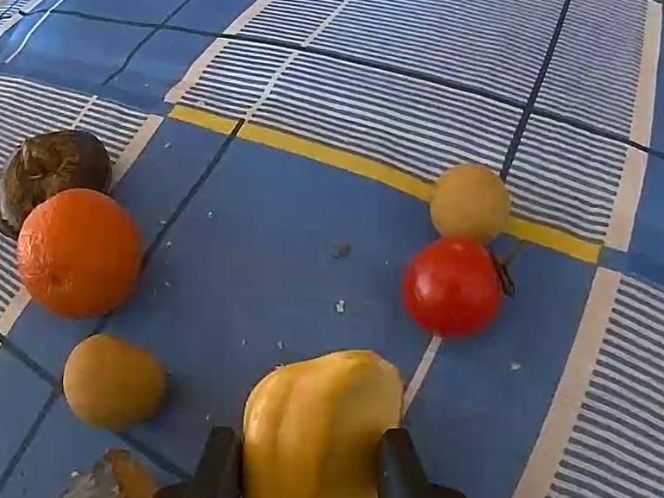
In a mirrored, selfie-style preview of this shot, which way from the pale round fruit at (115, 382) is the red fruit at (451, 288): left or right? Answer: left
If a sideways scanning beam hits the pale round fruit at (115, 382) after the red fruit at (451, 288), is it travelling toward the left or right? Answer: left
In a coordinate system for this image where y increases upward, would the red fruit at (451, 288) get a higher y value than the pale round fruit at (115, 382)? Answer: yes
